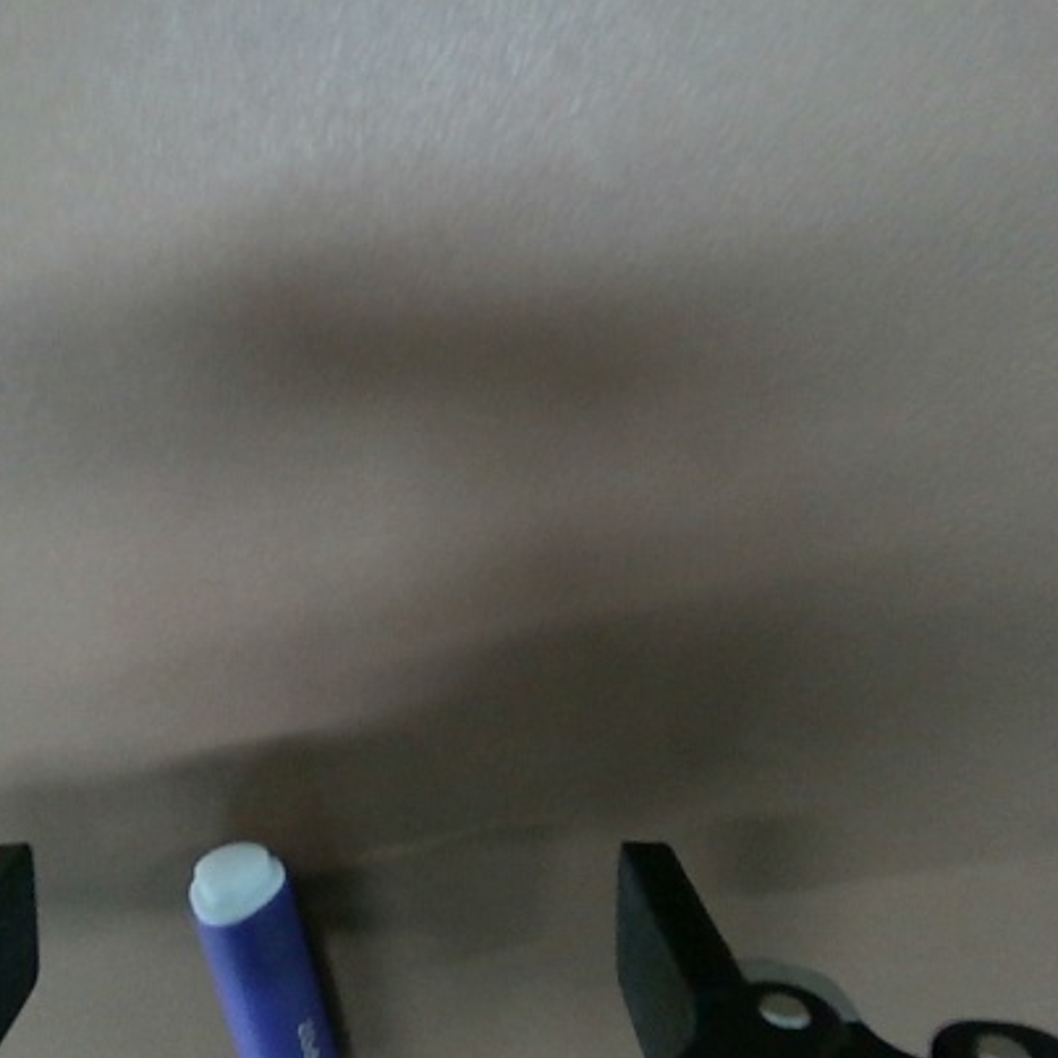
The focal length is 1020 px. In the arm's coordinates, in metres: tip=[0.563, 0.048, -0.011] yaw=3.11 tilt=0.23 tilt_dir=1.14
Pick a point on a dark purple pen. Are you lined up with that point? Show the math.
Dark purple pen: pixel (268, 975)
Spot straight below the gripper: (326, 869)
Gap right in the picture ≈ -0.007 m
Gap up in the picture ≈ -0.009 m
Picture right, in the arm's axes = (cos(yaw), sin(yaw)) = (cos(3.11), sin(3.11)) = (-1.000, 0.032)
Picture up, in the arm's axes = (-sin(yaw), cos(yaw)) = (-0.032, -1.000)
Move = gap right * picture right + gap up * picture up = -0.007 * (-1.000, 0.032) + (-0.009) * (-0.032, -1.000) = (0.007, 0.009) m
Target = tip + move = (0.563, 0.048) + (0.007, 0.009) = (0.570, 0.057) m
Distance to move = sqrt(0.007^2 + 0.009^2) = 0.011 m
Lined up (within 0.02 m)? 0.011 < 0.02, so yes
